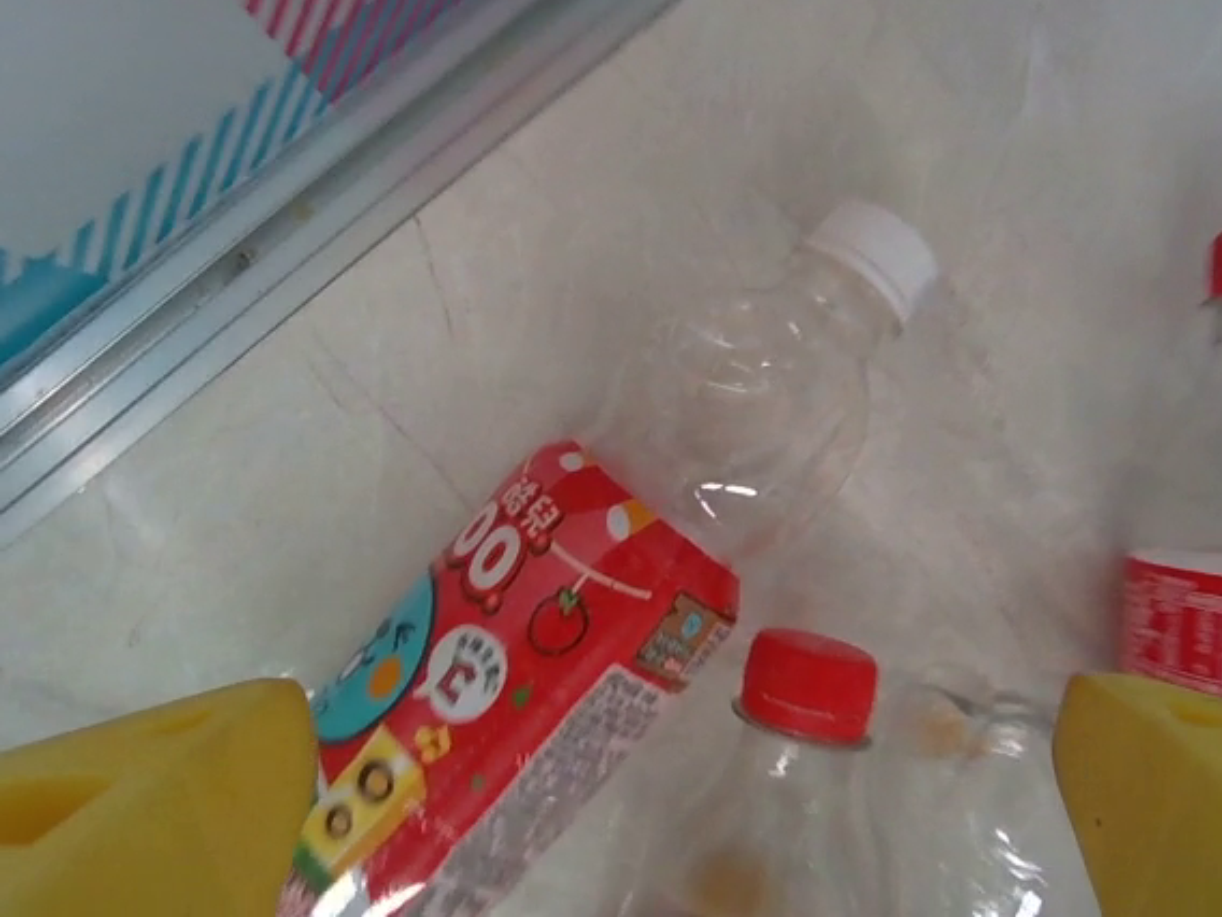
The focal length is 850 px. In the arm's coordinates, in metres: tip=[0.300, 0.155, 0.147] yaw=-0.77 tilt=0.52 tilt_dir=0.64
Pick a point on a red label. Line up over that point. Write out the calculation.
Red label: at (648, 597)
Spot straight below the gripper: (646, 608)
Error right in the picture ~ 0.000 m
Error up in the picture ~ 0.001 m
Picture right, in the arm's axes = (cos(yaw), sin(yaw)) = (cos(-0.77), sin(-0.77)) = (0.718, -0.696)
Picture up, in the arm's axes = (-sin(yaw), cos(yaw)) = (0.696, 0.718)
Move = error right * picture right + error up * picture up = 0.000 * (0.718, -0.696) + 0.001 * (0.696, 0.718) = (0.001, 0.001) m
Goal = tip + move = (0.300, 0.155) + (0.001, 0.001) = (0.301, 0.156) m
Distance to move = sqrt(0.001**2 + 0.001**2) = 0.001 m
Lined up before moving (within 0.02 m)? 0.001 < 0.02, so yes
